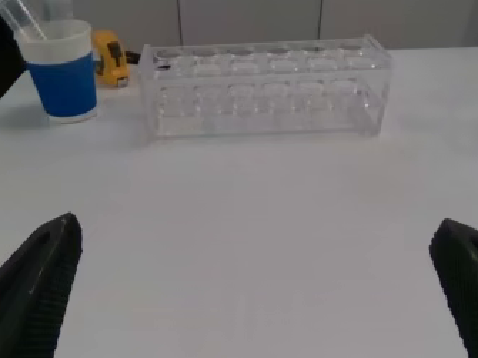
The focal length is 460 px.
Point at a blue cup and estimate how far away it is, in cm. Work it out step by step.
Pixel: (57, 57)
Edges: (52, 21), (60, 122)
Size in the image = √((60 − 52)² + (122 − 21)²) = 101 px
True size ≈ 10.3 cm
Depth = focal length × true size / size in the image = 460 × 10.3 / 101 = 46.9 cm
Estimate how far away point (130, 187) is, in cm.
40.9
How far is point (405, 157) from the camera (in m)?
0.43
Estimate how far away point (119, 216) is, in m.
0.38
